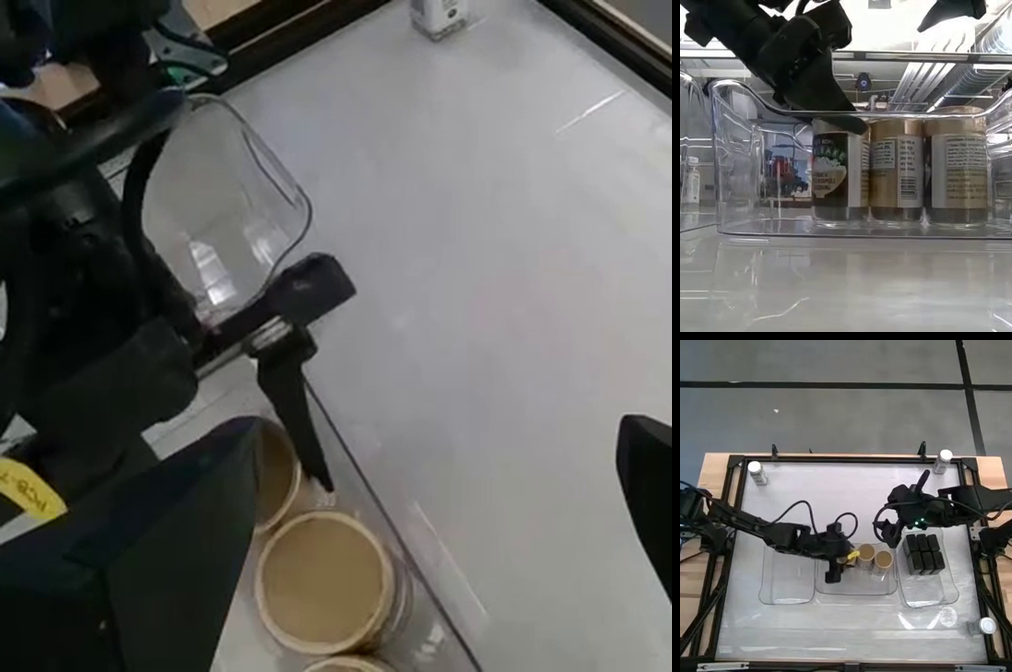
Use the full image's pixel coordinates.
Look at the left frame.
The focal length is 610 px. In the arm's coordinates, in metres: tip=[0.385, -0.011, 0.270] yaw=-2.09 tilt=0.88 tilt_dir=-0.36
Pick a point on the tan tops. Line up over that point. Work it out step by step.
Tan tops: at (327, 571)
Spot straight below the gripper: (493, 599)
Offset right in the image ≈ -0.069 m
Offset up in the image ≈ 0.002 m
Image right, in the arm's axes = (cos(yaw), sin(yaw)) = (cos(-2.09), sin(-2.09)) = (-0.496, -0.868)
Image up, in the arm's axes = (-sin(yaw), cos(yaw)) = (0.868, -0.496)
Move = offset right · image right + offset up · image up = -0.069 · (-0.496, -0.868) + 0.002 · (0.868, -0.496) = (0.036, 0.059) m
New position = tip + move = (0.385, -0.011) + (0.036, 0.059) = (0.421, 0.048) m
Distance to move = √(0.036² + 0.059²) = 0.069 m
Lined up already (within 0.02 m)? 0.069 ≥ 0.02, so no
